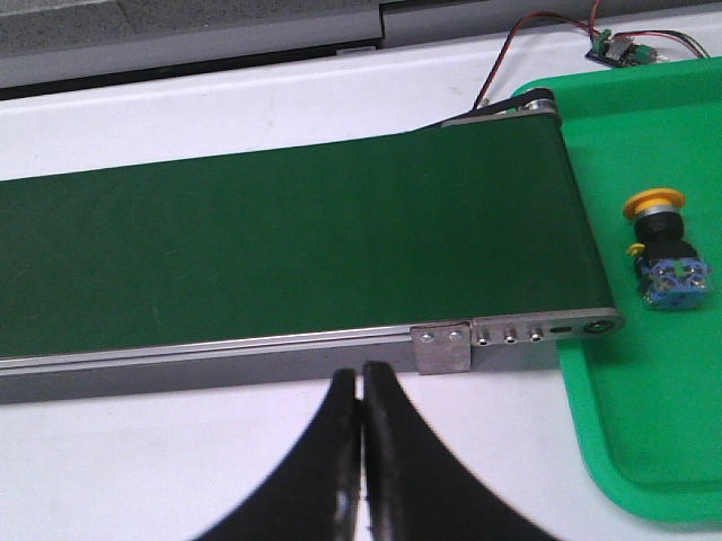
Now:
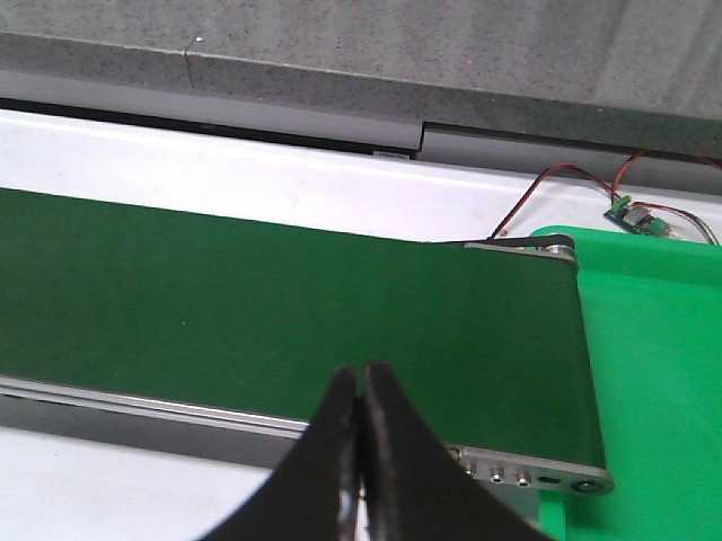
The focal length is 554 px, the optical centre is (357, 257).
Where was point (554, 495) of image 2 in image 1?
[570, 342]
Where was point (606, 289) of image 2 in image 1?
[598, 132]
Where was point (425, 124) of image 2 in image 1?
[382, 7]
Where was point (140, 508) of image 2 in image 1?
[197, 441]
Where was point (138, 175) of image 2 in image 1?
[110, 137]
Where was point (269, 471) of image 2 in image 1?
[304, 383]
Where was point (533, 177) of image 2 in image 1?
[504, 35]
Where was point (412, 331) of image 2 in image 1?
[405, 224]
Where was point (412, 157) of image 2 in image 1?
[378, 46]
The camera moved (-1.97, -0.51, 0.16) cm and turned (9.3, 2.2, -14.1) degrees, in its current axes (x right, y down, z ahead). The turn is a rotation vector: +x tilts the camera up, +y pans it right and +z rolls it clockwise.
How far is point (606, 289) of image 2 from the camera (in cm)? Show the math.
Same point in image 1: (598, 132)
Lens distortion: small
With the camera's turn undone = (598, 132) rotated by (-9.3, -2.2, 14.1) degrees = (582, 282)
Disparity in x = 582 - 606 = -24 px
Pixels from centre = 582 - 357 = 225 px
Depth = (focal length · move right - pixels from centre · move ahead) / disparity = (554 · (-1.97) - 225 · 0.16) / (-24) = (-1091.38 - 36) / (-24) = -1127.38 / (-24) = 47.0 cm
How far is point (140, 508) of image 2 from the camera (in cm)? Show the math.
Same point in image 1: (197, 441)
Lens distortion: small
With the camera's turn undone = (197, 441) rotated by (-9.3, -2.2, 14.1) degrees = (108, 497)
Disparity in x = 108 - 140 = -32 px
Pixels from centre = 108 - 357 = -249 px
Depth = (focal length · move right - pixels from centre · move ahead) / disparity = (554 · (-1.97) - (-249) · 0.16) / (-32) = (-1091.38 - (-39.84)) / (-32) = -1051.54 / (-32) = 32.9 cm
